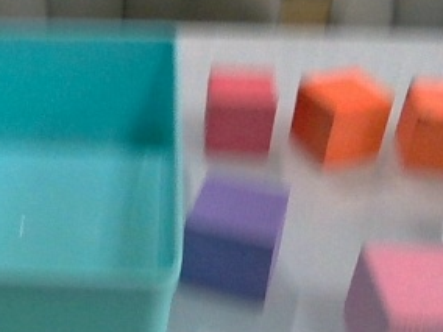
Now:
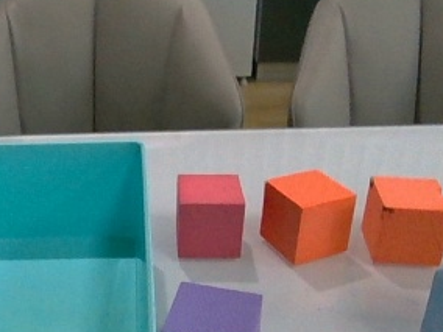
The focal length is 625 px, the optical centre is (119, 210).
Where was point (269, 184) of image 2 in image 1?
[303, 82]
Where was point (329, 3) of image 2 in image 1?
out of view
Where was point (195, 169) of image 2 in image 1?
[227, 68]
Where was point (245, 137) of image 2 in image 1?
[281, 39]
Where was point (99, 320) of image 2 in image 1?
[123, 209]
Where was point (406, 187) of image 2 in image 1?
out of view
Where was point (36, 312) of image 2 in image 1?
[61, 199]
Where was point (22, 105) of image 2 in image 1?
out of view
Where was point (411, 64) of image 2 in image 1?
out of view
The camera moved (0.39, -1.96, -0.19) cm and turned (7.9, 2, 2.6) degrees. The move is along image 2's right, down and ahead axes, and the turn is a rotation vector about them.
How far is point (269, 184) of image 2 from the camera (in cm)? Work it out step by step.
Same point in image 1: (303, 82)
Lens distortion: small
With the camera's turn undone = (303, 82) rotated by (-7.9, -2, -2.6) degrees = (272, 163)
Disparity in y = 163 - 184 = -21 px
Pixels from centre = 163 - 210 = -47 px
Depth = (focal length * move down - pixels from centre * move ahead) / disparity = (625 * (-1.96) - (-47) * (-0.19)) / (-21) = (-1225 - 8.93) / (-21) = -1233.93 / (-21) = 58.8 cm
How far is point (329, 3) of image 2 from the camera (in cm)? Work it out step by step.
Same point in image 1: out of view, so can't triangulate
Estimated depth ~ 101.9 cm
